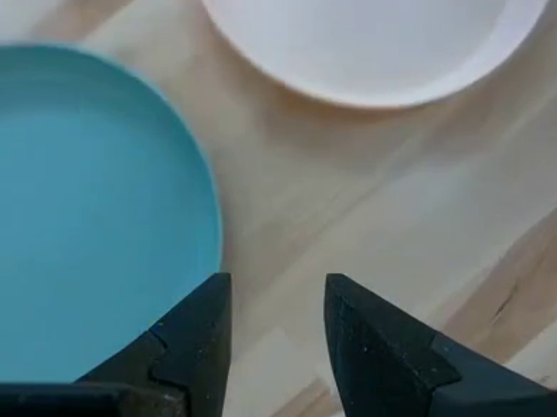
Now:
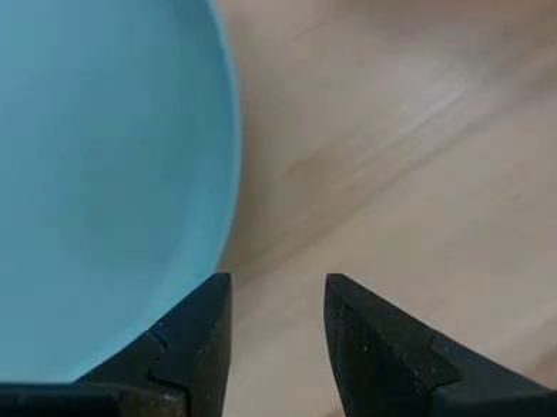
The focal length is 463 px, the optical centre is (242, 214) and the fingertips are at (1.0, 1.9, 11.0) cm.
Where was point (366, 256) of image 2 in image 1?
[306, 287]
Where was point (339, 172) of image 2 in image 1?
[285, 232]
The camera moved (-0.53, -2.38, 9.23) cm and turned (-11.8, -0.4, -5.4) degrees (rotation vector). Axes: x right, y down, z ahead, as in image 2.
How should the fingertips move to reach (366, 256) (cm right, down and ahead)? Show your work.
In image 1: (306, 287)
Lens distortion: small
With the camera's turn undone = (306, 287) rotated by (11.8, 0.4, 5.4) degrees = (306, 197)
Disparity in x = 306 − 366 = -60 px
Pixels from centre = 306 − 242 = 64 px
Depth = (focal length × move right − pixels from centre × move ahead) ÷ disparity = (463 × (-0.53) − 64 × 9.23) ÷ (-60) = (-245.39 − 590.72) ÷ (-60) = -836.11 ÷ (-60) = 13.9 cm
Right of the camera = (x − centre x) × depth ÷ focal length = (366 − 242) × 13.9 ÷ 463 = 3.7 cm
Down from the camera = (y − centre y) × depth ÷ focal length = (256 − 214) × 13.9 ÷ 463 = 1.3 cm
From the fingertips = (right, down, depth) − fingertips = (3.7, 1.3, 13.9) − (1.0, 1.9, 11.0) = (2.7, -0.6, 2.9) cm
Would closing now pinch that exact spot? no
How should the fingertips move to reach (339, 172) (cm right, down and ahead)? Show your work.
In image 1: (285, 232)
Lens distortion: small
With the camera's turn undone = (285, 232) rotated by (11.8, 0.4, 5.4) degrees = (291, 140)
Disparity in x = 291 − 339 = -48 px
Pixels from centre = 291 − 242 = 49 px
Depth = (focal length × move right − pixels from centre × move ahead) ÷ disparity = (463 × (-0.53) − 49 × 9.23) ÷ (-48) = (-245.39 − 452.27) ÷ (-48) = -697.66 ÷ (-48) = 14.5 cm
Right of the camera = (x − centre x) × depth ÷ focal length = (339 − 242) × 14.5 ÷ 463 = 3.0 cm
Down from the camera = (y − centre y) × depth ÷ focal length = (172 − 214) × 14.5 ÷ 463 = -1.3 cm
From the fingertips = (right, down, depth) − fingertips = (3.0, -1.3, 14.5) − (1.0, 1.9, 11.0) = (2.0, -3.2, 3.5) cm
Would closing now pinch that exact spot? no
